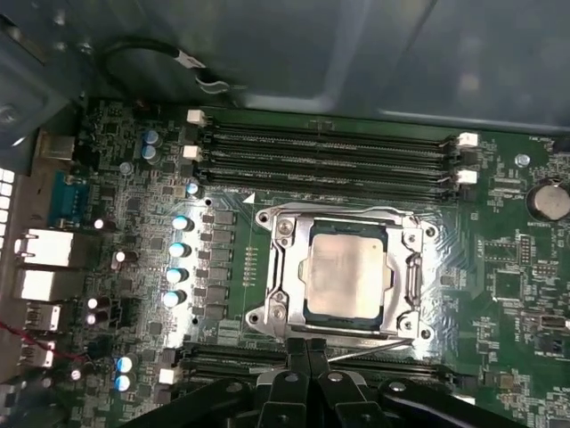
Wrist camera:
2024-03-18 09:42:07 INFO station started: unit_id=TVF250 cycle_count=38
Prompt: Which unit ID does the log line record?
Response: The log line records the unit ID TVF250.

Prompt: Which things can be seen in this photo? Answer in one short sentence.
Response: A circuit board with a processor in a metal socket frame, memory slots, capacitors, a coin battery and ports can be seen, along with a black gripper.

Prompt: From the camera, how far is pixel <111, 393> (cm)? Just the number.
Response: 18.8

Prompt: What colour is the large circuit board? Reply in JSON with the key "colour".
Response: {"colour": "green"}

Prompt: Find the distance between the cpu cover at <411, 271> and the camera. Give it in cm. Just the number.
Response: 19.0

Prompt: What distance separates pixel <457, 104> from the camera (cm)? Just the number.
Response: 18.3

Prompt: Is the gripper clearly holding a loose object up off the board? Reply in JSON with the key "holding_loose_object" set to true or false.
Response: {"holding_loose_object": false}

